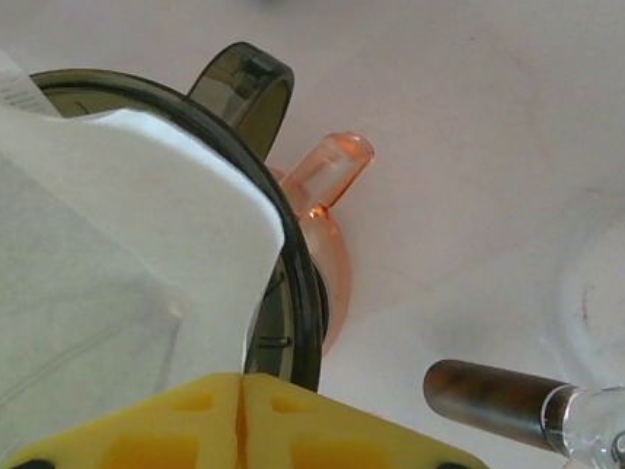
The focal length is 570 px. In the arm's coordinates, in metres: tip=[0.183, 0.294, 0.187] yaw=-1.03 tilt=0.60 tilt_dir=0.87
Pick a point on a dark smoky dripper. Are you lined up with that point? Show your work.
Dark smoky dripper: at (252, 95)
Going straight down, the gripper lands at: (319, 310)
Offset right in the picture ≈ -0.003 m
Offset up in the picture ≈ 0.057 m
Picture right, in the arm's axes = (cos(yaw), sin(yaw)) = (cos(-1.03), sin(-1.03)) = (0.515, -0.857)
Picture up, in the arm's axes = (-sin(yaw), cos(yaw)) = (0.857, 0.515)
Move = offset right · picture right + offset up · picture up = -0.003 · (0.515, -0.857) + 0.057 · (0.857, 0.515) = (0.047, 0.032) m
Goal = tip + move = (0.183, 0.294) + (0.047, 0.032) = (0.230, 0.326) m
Length of the move = √(0.047² + 0.032²) = 0.057 m
Lined up (within 0.02 m)? 0.057 ≥ 0.02, so no
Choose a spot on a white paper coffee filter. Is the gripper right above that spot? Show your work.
White paper coffee filter: at (19, 270)
Going straight down, the gripper lands at: (319, 310)
Offset right in the picture ≈ -0.055 m
Offset up in the picture ≈ 0.019 m
Picture right, in the arm's axes = (cos(yaw), sin(yaw)) = (cos(-1.03), sin(-1.03)) = (0.515, -0.857)
Picture up, in the arm's axes = (-sin(yaw), cos(yaw)) = (0.857, 0.515)
Move = offset right · picture right + offset up · picture up = -0.055 · (0.515, -0.857) + 0.019 · (0.857, 0.515) = (-0.012, 0.057) m
Goal = tip + move = (0.183, 0.294) + (-0.012, 0.057) = (0.171, 0.351) m
Length of the move = √((-0.012)² + 0.057²) = 0.058 m
Lined up (within 0.02 m)? 0.058 ≥ 0.02, so no
